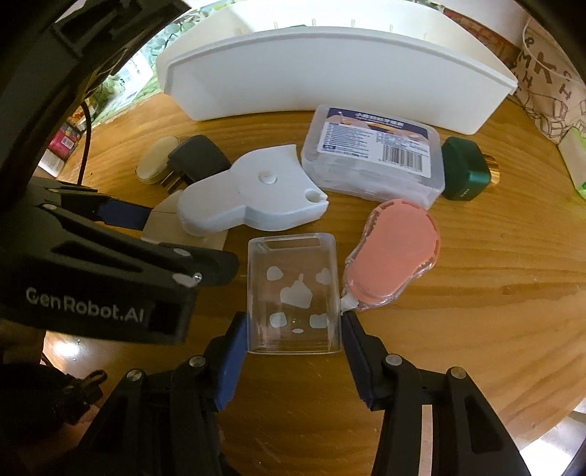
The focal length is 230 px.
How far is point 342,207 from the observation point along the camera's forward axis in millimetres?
147

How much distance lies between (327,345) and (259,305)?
44mm

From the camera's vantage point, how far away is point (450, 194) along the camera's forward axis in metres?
0.130

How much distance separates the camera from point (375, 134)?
12.0cm

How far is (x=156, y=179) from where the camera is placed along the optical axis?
0.539 ft

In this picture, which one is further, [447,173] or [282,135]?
[282,135]

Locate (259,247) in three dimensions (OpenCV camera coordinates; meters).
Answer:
(-0.021, -0.006, 0.129)

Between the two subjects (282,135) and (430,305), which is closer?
(430,305)

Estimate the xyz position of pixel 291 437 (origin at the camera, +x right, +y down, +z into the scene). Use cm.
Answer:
(-0.3, 11.8, 11.6)

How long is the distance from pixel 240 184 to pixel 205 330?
3.83 inches

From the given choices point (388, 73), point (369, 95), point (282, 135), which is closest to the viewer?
point (388, 73)

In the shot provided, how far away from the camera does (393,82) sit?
0.117 meters

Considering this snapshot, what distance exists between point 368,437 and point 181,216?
180 millimetres

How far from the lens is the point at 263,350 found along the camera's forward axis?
0.118 metres

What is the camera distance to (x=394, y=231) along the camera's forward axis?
12.1cm

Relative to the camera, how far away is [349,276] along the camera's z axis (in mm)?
120

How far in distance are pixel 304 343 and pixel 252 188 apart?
0.090 metres
